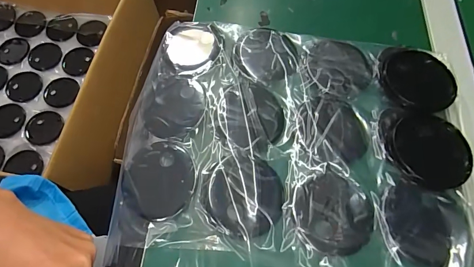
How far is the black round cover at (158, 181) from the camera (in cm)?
31.1
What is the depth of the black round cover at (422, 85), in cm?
35.4
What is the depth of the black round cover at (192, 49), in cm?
38.1
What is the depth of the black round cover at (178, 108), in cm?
34.6
